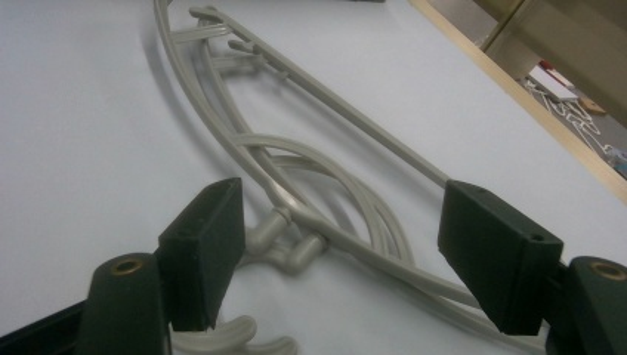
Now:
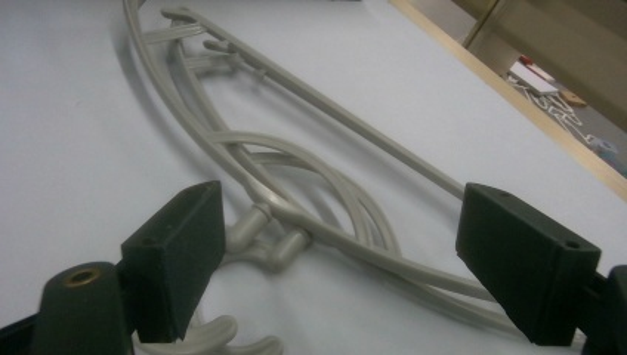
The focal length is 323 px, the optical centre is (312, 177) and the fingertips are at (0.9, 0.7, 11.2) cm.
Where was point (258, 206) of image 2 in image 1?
[278, 210]
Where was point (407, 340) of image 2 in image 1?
[416, 348]
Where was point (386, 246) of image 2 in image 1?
[400, 256]
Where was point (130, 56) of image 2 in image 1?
[157, 54]
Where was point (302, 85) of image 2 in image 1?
[322, 88]
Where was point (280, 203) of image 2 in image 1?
[299, 207]
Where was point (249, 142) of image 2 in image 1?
[270, 146]
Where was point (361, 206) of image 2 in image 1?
[378, 215]
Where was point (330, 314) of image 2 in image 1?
[343, 318]
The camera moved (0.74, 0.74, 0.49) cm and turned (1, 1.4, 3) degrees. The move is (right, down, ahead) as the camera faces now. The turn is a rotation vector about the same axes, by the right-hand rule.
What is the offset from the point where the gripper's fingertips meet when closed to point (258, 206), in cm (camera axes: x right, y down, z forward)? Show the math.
In image 1: (278, 210)
Lens distortion: small
Corrected for the turn = (278, 210) rotated by (-1, -1.4, -3) degrees = (272, 218)
Disparity in x = 272 - 258 = 14 px
Pixels from centre = 272 - 312 = -40 px
Depth = (focal length * move right - pixels from centre * move ahead) / disparity = (323 * 0.74 - (-40) * 0.49) / 14 = (239.02 - (-19.6)) / 14 = 258.62 / 14 = 18.5 cm
Right of the camera = (x - centre x) * depth / focal length = (258 - 312) * 18.5 / 323 = -3.1 cm
Down from the camera = (y - centre y) * depth / focal length = (206 - 177) * 18.5 / 323 = 1.7 cm
From the fingertips = (right, down, depth) - fingertips = (-3.1, 1.7, 18.5) - (0.9, 0.7, 11.2) = (-4.0, 1.0, 7.3) cm
Is that point where the fingertips would close? no
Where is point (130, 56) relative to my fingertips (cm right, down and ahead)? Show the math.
In image 1: (157, 54)
Lens distortion: small
Corrected for the turn = (157, 54) rotated by (-1, -1.4, -3) degrees = (142, 67)
Disparity in x = 142 - 130 = 12 px
Pixels from centre = 142 - 312 = -170 px
Depth = (focal length * move right - pixels from centre * move ahead) / disparity = (323 * 0.74 - (-170) * 0.49) / 12 = (239.02 - (-83.3)) / 12 = 322.32 / 12 = 26.9 cm
Right of the camera ≈ -15.4 cm
Down from the camera ≈ -10.1 cm
From the fingertips = (right, down, depth) - fingertips = (-15.4, -10.1, 26.9) - (0.9, 0.7, 11.2) = (-16.3, -10.8, 15.7) cm
Is that point where the fingertips would close? no
